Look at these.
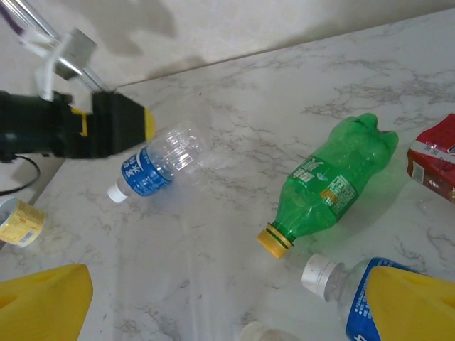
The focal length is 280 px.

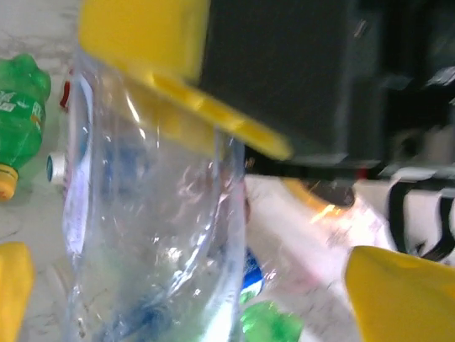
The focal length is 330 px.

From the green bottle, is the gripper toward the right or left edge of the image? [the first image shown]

Left

